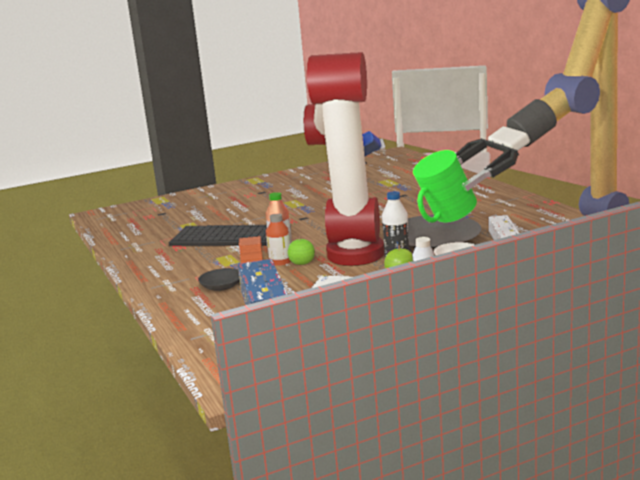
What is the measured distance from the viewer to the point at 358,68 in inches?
71.97

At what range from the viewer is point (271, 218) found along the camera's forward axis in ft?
6.726

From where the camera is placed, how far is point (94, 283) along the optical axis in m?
4.087

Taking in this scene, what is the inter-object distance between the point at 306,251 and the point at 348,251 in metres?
0.099

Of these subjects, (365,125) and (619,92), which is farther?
(365,125)

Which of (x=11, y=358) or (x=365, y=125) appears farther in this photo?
(x=365, y=125)

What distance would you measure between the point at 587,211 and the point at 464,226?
354mm

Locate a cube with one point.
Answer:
[250,249]

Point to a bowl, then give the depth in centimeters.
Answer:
(219, 279), 200.6 centimeters

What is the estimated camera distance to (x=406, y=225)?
198.8 centimetres

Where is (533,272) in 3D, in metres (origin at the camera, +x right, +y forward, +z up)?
(0.358, 1.448, -0.055)

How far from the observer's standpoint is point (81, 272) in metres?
4.241

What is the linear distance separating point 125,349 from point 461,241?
1774mm

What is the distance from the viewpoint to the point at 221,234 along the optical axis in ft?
7.474

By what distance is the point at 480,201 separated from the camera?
94.47 inches

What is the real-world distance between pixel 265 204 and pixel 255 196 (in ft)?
0.321

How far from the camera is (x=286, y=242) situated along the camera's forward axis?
81.24 inches

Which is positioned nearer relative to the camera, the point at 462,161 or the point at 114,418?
the point at 462,161

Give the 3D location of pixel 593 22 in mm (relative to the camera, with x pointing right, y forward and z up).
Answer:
(544, 1717, 433)
